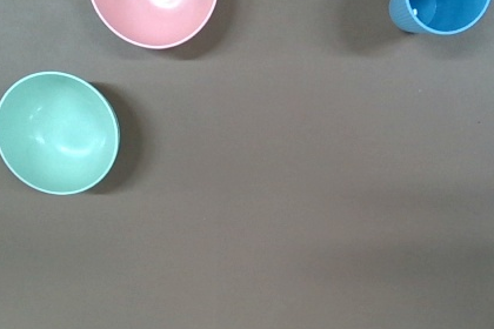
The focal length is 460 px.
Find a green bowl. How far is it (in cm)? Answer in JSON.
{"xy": [54, 123], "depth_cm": 53.4}
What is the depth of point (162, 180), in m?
0.562
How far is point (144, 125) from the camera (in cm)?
54.8
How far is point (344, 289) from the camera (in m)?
0.598
